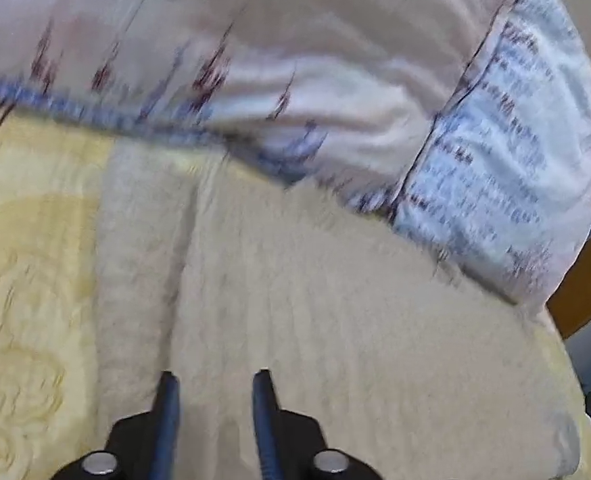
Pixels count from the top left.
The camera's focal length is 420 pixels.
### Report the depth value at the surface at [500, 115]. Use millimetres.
390 mm

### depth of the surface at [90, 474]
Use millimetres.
63 mm

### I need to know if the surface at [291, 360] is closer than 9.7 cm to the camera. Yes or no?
no

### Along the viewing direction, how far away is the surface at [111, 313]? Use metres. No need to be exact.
0.15 m

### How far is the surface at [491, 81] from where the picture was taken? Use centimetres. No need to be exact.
38 cm

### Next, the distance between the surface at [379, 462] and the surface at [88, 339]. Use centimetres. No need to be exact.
15 cm

